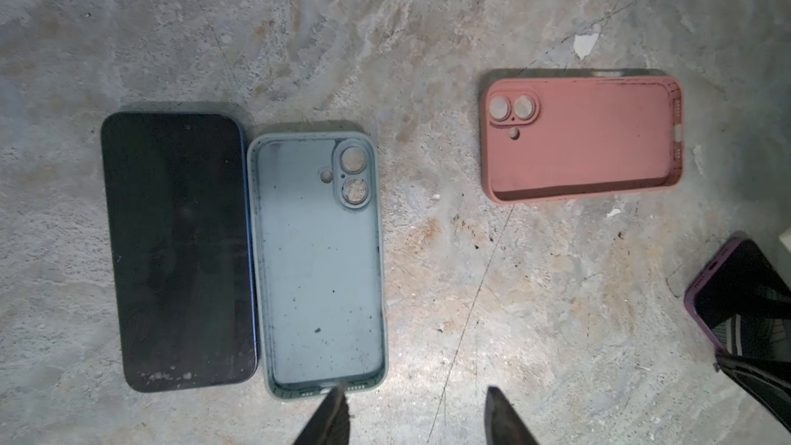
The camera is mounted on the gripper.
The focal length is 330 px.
- Relative to the gripper in the camera image, which side does the blue-edged black phone seen at (x=179, y=250) leave unoccupied, right or left?
- Right.
- Which side of the frame should the arm head for if it wants to touch the salmon-pink case seen at (x=578, y=139): right or left?
- Right.
